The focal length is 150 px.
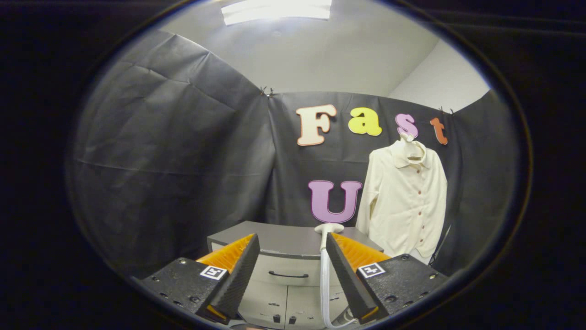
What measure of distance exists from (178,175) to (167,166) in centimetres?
5.7

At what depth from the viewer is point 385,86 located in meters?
2.013

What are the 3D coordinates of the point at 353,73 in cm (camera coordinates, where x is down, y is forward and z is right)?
(-184.2, 183.6, 94.3)

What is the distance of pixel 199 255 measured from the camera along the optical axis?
42.1 cm

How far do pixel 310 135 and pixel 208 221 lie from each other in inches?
30.98

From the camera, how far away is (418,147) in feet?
1.740

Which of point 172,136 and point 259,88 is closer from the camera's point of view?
point 172,136

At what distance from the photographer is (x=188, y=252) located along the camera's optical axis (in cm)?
37.9

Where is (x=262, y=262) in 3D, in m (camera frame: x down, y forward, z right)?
(0.287, 0.331, -0.093)

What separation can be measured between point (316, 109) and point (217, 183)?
81.4 cm

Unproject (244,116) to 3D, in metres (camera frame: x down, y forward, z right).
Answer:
(-0.342, 0.740, -0.287)

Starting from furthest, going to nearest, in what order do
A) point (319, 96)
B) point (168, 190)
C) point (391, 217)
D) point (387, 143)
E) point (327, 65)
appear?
point (327, 65) → point (319, 96) → point (387, 143) → point (391, 217) → point (168, 190)

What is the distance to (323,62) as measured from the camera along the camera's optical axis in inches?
65.31

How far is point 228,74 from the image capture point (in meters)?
0.582

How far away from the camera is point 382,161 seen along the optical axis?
0.525 metres

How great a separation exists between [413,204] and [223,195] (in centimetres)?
78.7

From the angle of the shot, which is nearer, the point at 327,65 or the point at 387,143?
the point at 387,143

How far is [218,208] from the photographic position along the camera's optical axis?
0.549 metres

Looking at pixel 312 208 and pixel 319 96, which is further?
pixel 319 96

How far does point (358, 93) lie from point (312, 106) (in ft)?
1.379

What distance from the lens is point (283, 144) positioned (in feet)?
3.082

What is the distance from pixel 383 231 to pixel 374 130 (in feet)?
2.495

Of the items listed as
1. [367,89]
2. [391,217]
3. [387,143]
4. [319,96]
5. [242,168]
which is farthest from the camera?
[367,89]
